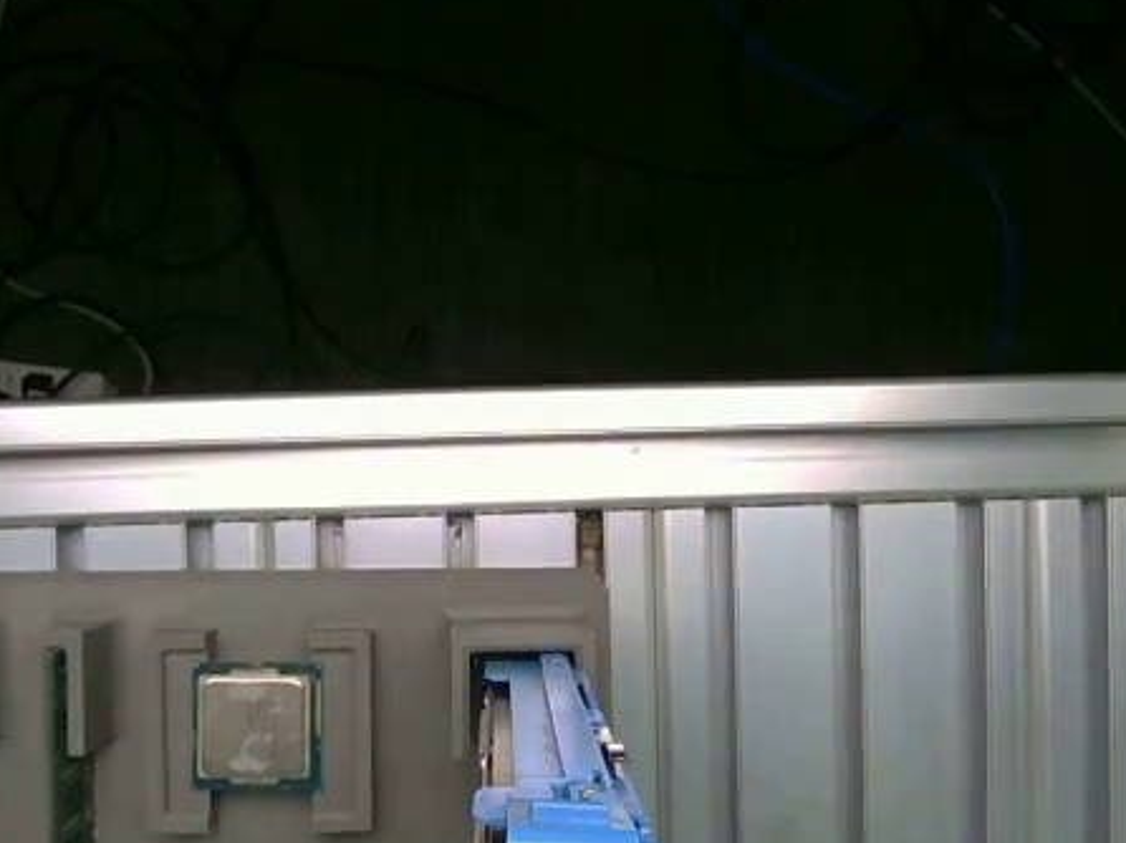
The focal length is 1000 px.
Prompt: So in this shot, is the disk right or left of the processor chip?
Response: right

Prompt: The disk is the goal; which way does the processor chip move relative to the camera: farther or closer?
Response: closer

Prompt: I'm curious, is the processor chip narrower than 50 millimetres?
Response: yes

